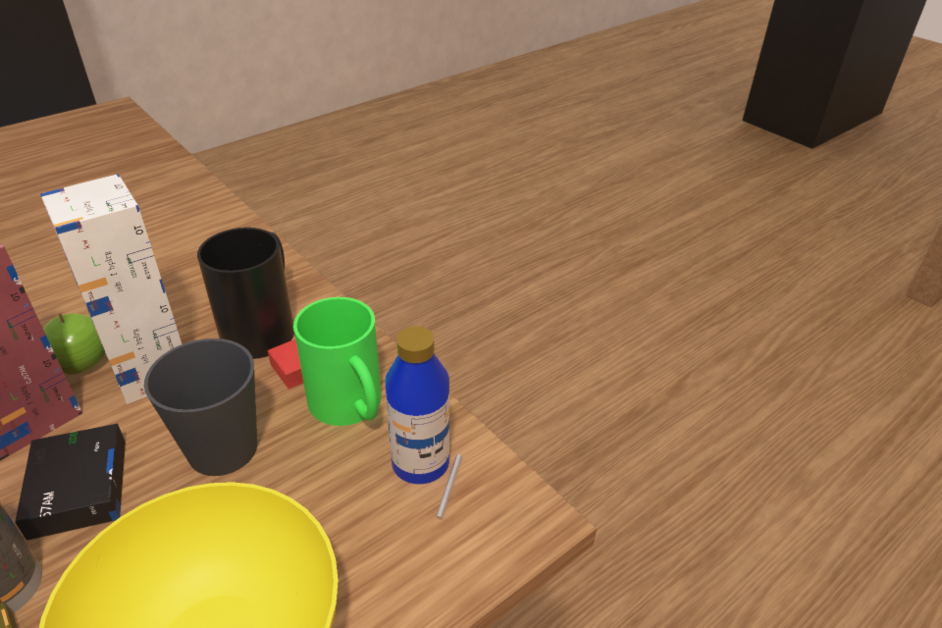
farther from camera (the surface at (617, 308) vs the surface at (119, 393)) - the surface at (617, 308)
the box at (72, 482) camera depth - 2 ft
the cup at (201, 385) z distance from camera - 2 ft
